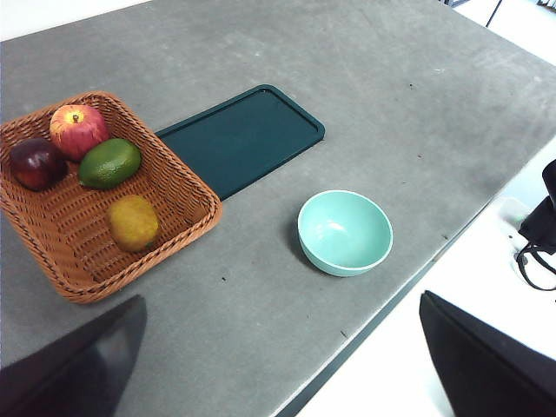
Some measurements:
Input: does the camera sit more than 1m from pixel <278, 221>
Output: no
Input: From the camera's point of view, which is nearer: pixel <390, 261> or pixel <185, 86>?
Output: That's pixel <390, 261>.
Input: How far off is pixel <461, 320> from pixel <87, 385>? A rough figure will do.
Output: I get 0.09m.
Input: How far is pixel <461, 320> from me, looking through this camera? A rough figure will do.
Output: About 0.10m.
Input: How far does the camera sit from pixel <151, 70>? A rough figure will do.
Output: 0.72m, roughly.
